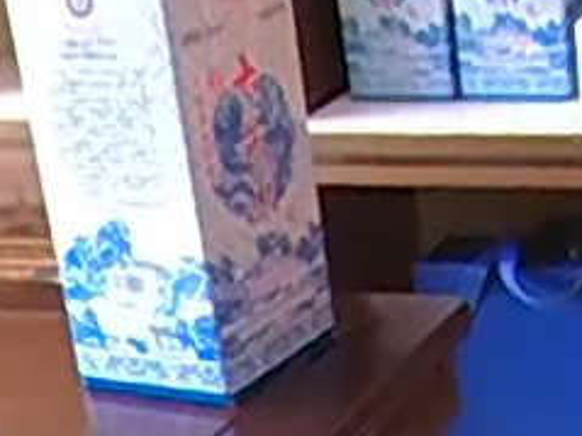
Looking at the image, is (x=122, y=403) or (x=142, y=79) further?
(x=122, y=403)

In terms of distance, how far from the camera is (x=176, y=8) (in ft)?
2.869

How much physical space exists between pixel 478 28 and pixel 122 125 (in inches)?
28.60

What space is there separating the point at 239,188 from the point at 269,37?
9.5cm

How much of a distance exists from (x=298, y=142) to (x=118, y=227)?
0.416 feet

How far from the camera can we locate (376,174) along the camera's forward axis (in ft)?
5.192

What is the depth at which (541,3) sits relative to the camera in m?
1.495

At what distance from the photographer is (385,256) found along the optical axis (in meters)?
1.978

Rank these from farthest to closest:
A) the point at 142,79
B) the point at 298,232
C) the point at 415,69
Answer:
the point at 415,69
the point at 298,232
the point at 142,79

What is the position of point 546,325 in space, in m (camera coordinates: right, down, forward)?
(0.272, 0.114, 1.561)

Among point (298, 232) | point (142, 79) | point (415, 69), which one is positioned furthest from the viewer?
point (415, 69)

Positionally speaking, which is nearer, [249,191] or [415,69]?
[249,191]

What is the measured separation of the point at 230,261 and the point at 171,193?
0.057 metres

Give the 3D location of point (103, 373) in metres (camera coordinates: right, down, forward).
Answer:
(-0.120, 0.101, 0.970)

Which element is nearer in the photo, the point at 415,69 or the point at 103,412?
the point at 103,412

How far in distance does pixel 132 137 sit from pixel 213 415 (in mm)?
179

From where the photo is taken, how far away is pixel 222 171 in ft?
2.961

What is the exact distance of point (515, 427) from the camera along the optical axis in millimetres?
1639

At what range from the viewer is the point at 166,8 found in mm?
854

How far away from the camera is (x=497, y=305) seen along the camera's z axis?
1.586 meters

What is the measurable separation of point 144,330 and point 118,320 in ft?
0.071

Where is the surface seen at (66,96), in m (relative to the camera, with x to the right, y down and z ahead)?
(-0.133, -0.072, 0.908)

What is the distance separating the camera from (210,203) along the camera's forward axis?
2.936ft
